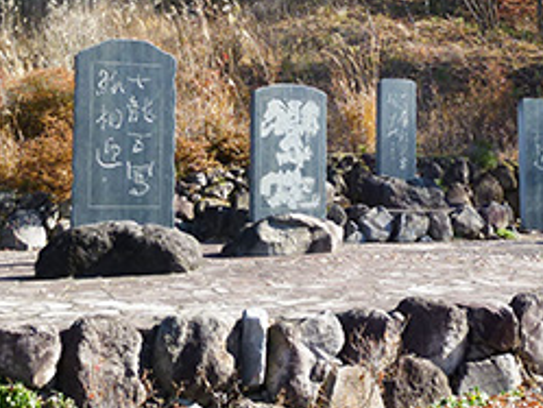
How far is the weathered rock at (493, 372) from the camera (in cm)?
385.4
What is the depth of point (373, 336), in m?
3.65
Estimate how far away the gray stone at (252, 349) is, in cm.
341.6
